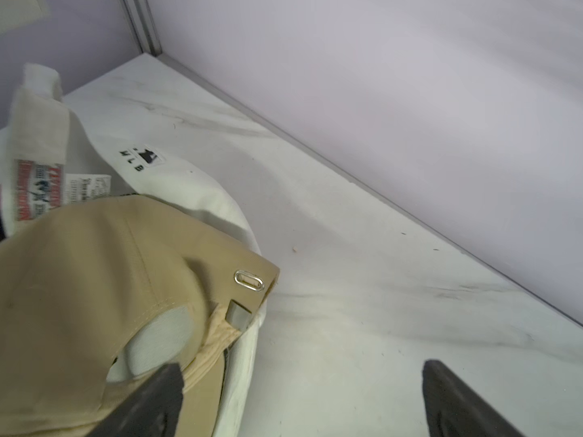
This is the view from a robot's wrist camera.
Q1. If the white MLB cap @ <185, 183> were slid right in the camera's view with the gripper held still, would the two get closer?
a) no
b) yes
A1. b) yes

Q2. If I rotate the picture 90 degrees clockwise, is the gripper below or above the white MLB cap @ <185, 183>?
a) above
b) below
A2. b) below

